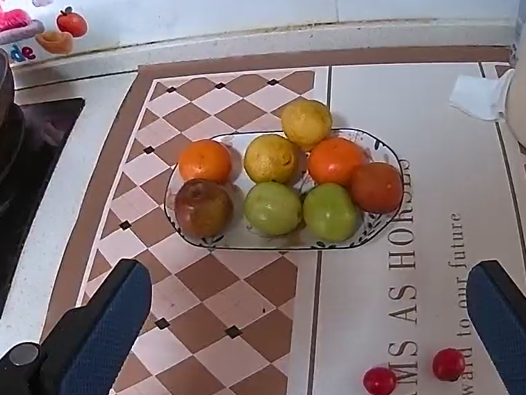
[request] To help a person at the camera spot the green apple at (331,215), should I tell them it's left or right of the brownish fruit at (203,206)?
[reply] right
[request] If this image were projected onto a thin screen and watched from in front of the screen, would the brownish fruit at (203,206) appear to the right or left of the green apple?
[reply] left
